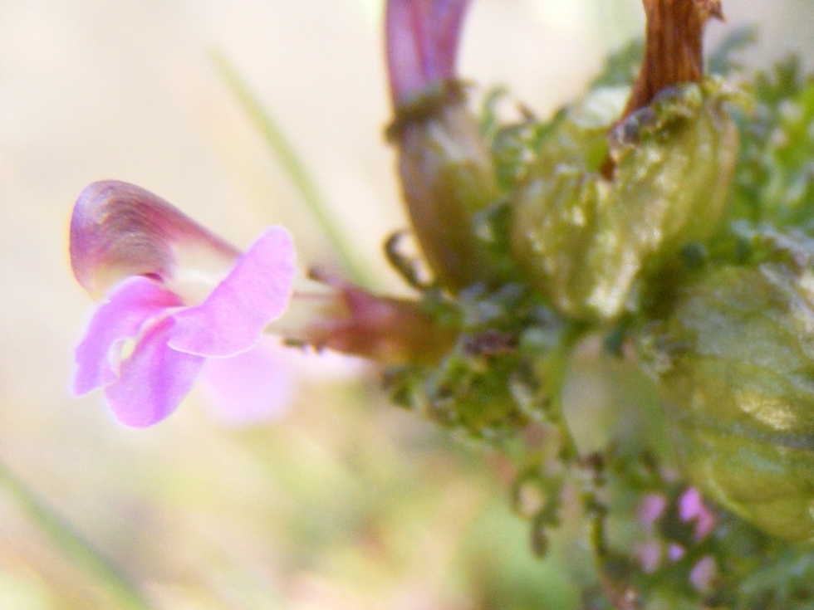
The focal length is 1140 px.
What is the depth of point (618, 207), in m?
0.055
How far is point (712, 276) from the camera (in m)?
0.055
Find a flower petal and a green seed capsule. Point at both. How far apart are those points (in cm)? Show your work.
Flower petal: at (135, 236), depth ≈ 5.3 cm
Green seed capsule: at (626, 206), depth ≈ 5.5 cm
Difference in the image plane ≈ 2.3 cm
Depth difference = 5.5 - 5.3 = 0.2 cm
Distance = √(difference in the image plane² + depth difference²) = √(2.3² + 0.2²) = 2.3 cm
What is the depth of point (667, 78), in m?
0.052
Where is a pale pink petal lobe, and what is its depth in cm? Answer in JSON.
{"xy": [240, 301], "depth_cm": 4.7}
